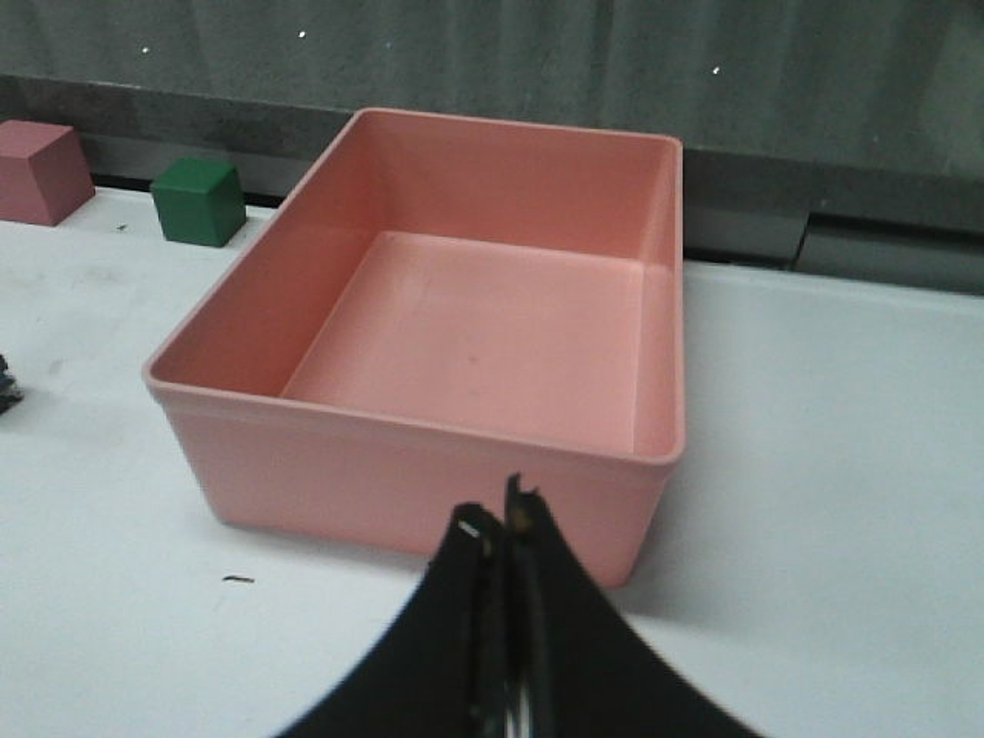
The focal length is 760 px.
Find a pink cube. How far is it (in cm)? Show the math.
Pixel: (46, 183)
Edge pixels: (47, 125), (47, 223)
Apparent size = 223 - 125 = 98 px
Actual size ≈ 7.9 cm
Depth = focal length × actual size / apparent size = 760 × 7.9 / 98 = 61.3 cm
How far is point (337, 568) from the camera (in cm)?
38.5
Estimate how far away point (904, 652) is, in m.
0.36
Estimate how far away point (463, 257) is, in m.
0.60
